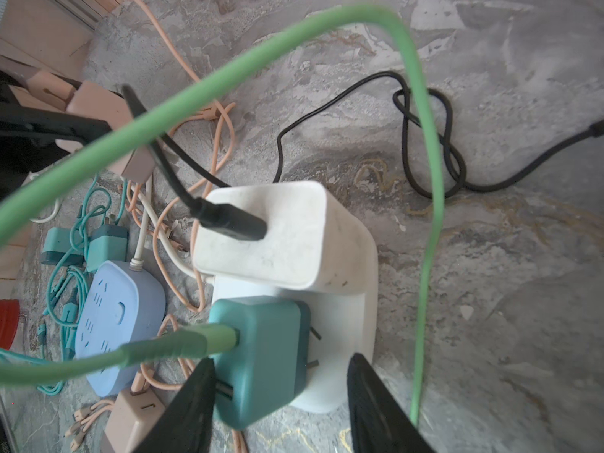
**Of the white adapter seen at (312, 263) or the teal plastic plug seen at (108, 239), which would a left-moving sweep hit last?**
The teal plastic plug.

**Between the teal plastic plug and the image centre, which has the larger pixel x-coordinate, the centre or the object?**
The centre.

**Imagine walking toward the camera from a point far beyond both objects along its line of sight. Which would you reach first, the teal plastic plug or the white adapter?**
The teal plastic plug.

